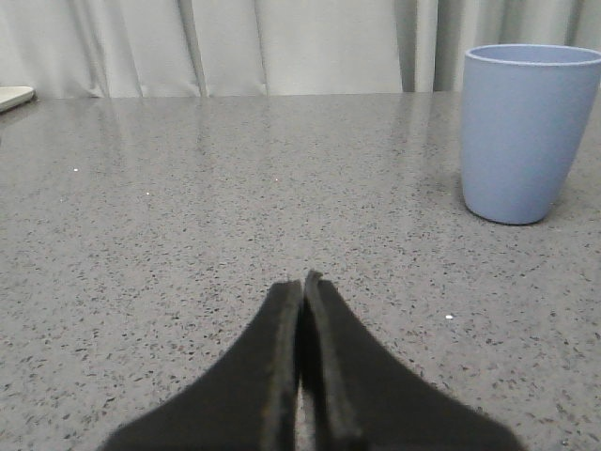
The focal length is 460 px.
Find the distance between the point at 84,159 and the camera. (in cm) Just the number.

44.6

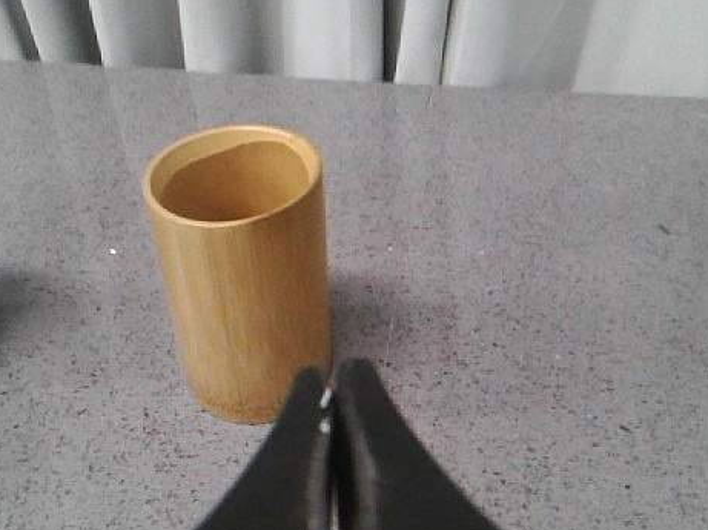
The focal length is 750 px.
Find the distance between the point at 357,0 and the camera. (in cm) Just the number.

63.2

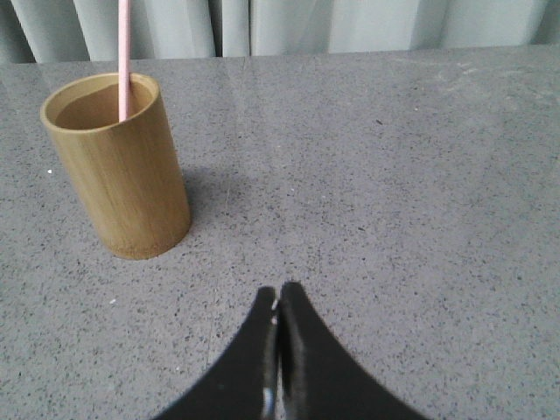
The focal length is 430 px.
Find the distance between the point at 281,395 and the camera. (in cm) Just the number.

9.2

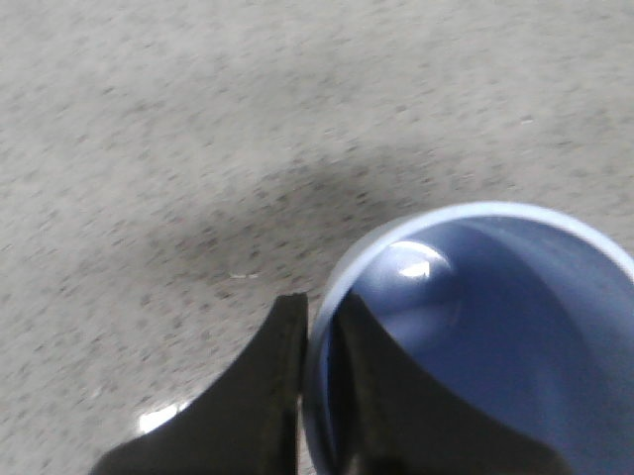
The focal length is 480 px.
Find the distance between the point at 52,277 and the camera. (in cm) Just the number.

22.1

